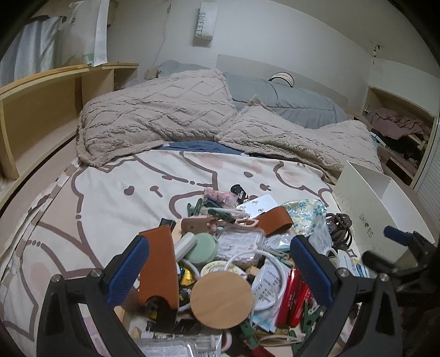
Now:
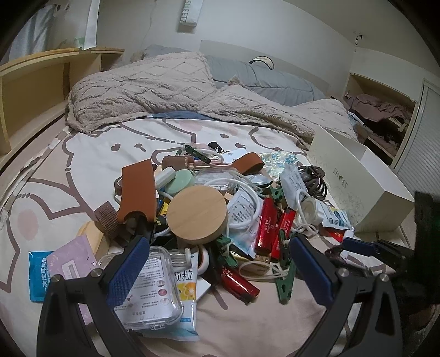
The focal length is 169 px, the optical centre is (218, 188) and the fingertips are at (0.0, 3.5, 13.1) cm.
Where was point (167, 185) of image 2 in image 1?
[188, 253]
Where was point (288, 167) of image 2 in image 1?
[318, 224]
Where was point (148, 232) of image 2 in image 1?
[171, 316]
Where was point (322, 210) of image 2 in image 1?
[345, 265]
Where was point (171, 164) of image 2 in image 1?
[192, 225]
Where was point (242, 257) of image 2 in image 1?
[263, 332]
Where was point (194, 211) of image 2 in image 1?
[220, 301]
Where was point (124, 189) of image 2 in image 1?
[142, 265]
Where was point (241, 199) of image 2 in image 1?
[268, 275]
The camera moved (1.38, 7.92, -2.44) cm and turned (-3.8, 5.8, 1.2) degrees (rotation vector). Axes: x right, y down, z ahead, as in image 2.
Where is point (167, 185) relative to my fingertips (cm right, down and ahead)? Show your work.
In image 1: (188, 253)
Lens distortion: small
Without the rotation = (188, 253) rotated by (3.8, -5.8, -1.2) degrees = (172, 243)
Shift in y = 243 - 185 = 58 px
Pixels from centre = 243 - 188 = 55 px
Depth = (focal length * move down - pixels from centre * move ahead) / shift = (169 * 7.92 - 55 * (-2.44)) / 58 = (1338.48 - (-134.2)) / 58 = 1472.68 / 58 = 25.4 cm
Right of the camera ~ -7.9 cm
Down from the camera ~ -0.5 cm
From the fingertips = (right, down, depth) - fingertips = (-7.9, -0.5, 25.4) - (0.0, 3.5, 13.1) = (-7.9, -4.0, 12.3) cm
Would the fingertips close on that exact spot? no
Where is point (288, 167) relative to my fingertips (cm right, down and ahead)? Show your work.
In image 1: (318, 224)
Lens distortion: too large to triangulate
Depth by eye ~ 27.8 cm
Right of the camera ~ 12.4 cm
Down from the camera ~ -3.8 cm
From the fingertips = (right, down, depth) - fingertips = (12.4, -3.8, 27.8) - (0.0, 3.5, 13.1) = (12.4, -7.3, 14.7) cm
Would the fingertips close on that exact spot? no
